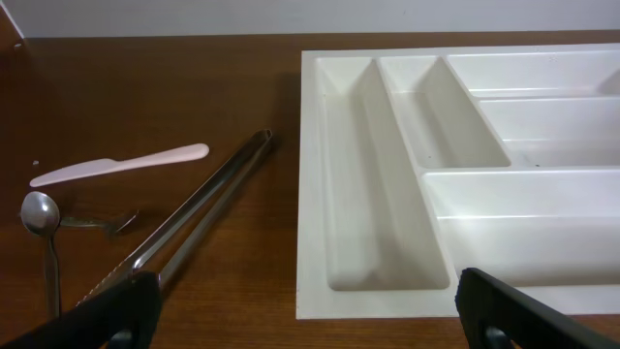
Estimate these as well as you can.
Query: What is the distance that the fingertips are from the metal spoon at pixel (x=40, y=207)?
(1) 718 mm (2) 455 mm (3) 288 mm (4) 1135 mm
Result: 3
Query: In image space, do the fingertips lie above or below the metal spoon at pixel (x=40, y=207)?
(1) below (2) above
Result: 1
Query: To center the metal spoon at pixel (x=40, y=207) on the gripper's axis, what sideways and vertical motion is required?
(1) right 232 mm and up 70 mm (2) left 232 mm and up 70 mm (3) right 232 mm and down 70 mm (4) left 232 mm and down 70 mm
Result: 4
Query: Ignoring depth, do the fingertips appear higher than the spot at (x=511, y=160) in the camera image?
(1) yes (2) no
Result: 2
